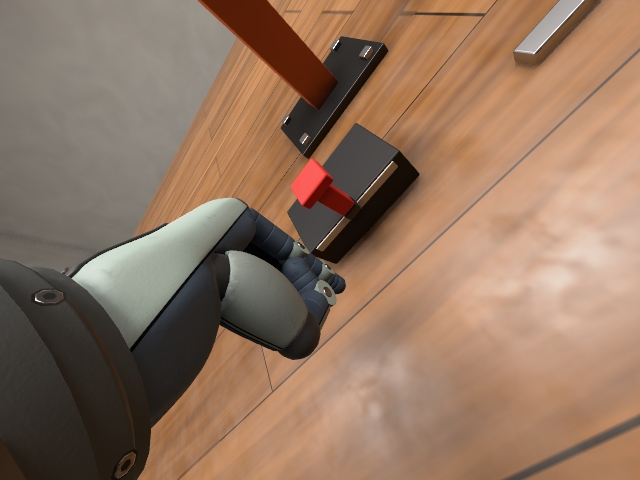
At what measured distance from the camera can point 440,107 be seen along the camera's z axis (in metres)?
0.25

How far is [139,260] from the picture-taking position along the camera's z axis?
0.06 m

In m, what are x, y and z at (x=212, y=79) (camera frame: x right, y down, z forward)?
(-1.205, -1.800, 2.770)

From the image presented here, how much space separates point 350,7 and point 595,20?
40.3cm

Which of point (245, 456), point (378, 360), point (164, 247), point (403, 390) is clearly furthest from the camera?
point (245, 456)

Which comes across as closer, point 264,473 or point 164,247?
point 164,247

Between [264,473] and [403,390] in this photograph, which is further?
[264,473]

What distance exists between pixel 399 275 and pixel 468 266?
0.186ft

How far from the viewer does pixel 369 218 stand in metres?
0.26

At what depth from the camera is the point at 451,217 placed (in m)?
0.21

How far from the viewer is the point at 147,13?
2.28 m

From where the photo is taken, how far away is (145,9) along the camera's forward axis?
7.415ft

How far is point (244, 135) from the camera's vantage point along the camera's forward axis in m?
0.64

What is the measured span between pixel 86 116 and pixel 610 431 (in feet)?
12.48

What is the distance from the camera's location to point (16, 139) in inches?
97.39

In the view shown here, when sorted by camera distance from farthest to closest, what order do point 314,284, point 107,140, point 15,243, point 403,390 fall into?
1. point 15,243
2. point 107,140
3. point 403,390
4. point 314,284

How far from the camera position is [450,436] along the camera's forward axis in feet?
0.55

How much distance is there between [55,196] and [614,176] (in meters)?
4.31

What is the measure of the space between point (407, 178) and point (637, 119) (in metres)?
0.14

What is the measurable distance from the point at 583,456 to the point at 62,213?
14.511 ft

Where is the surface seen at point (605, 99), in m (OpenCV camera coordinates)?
(0.189, -0.093, 0.164)

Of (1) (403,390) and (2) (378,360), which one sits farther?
(2) (378,360)

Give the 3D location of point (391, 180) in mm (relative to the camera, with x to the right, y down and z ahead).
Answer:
(67, -56, 233)
